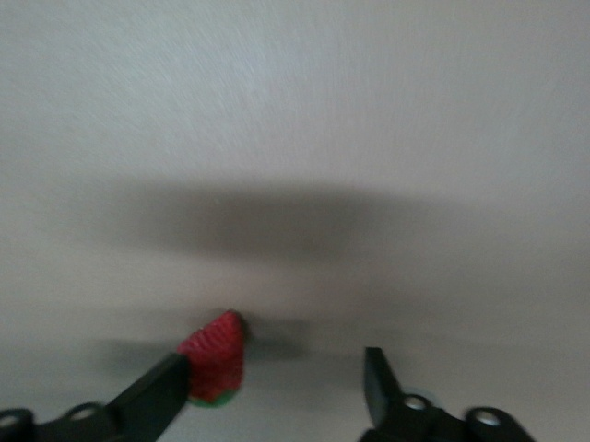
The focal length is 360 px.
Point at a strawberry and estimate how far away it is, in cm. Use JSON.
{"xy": [214, 361], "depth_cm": 14.0}
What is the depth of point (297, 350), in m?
0.17
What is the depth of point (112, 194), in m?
0.15
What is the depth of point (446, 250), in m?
0.17
